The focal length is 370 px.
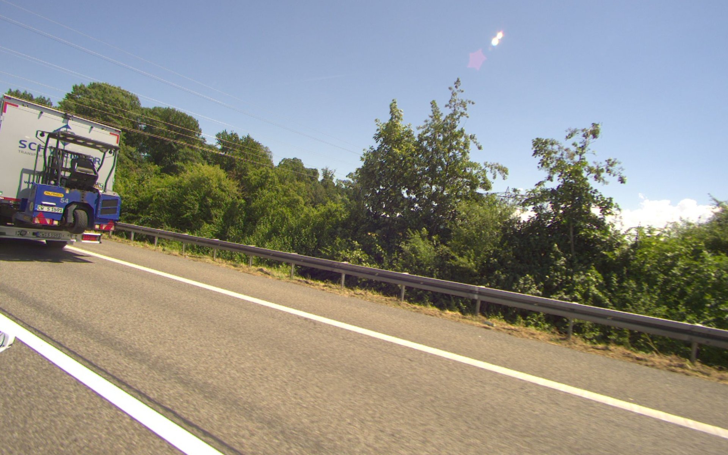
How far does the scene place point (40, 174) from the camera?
334 inches

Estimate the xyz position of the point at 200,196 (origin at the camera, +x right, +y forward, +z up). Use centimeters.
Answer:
(-893, 2017, 216)

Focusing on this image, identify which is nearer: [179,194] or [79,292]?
[79,292]

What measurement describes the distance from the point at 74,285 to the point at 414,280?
7.11 meters

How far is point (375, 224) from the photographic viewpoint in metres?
14.7

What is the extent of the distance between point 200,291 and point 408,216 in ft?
24.4

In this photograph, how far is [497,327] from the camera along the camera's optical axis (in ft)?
27.2

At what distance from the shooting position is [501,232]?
10943mm

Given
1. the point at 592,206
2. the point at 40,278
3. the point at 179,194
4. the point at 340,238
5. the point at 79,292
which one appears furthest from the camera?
the point at 179,194

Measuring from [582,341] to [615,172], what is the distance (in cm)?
510

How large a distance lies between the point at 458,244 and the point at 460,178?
8.42ft

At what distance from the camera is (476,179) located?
13431 millimetres

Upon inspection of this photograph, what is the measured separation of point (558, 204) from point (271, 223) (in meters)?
11.9

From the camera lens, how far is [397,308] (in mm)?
9207

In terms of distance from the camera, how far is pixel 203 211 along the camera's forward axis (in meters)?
20.0

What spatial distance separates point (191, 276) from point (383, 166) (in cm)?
751

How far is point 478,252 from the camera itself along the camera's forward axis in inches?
447

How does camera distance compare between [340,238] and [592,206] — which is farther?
[340,238]

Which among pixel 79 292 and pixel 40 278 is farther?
pixel 40 278

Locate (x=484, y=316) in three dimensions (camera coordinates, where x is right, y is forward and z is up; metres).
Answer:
(3.36, 10.57, -2.15)

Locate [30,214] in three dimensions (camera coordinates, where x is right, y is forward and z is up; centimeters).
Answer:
(-741, 828, 49)

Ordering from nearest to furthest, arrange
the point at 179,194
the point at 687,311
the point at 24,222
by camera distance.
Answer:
the point at 687,311 → the point at 24,222 → the point at 179,194

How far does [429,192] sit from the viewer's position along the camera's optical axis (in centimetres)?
1374
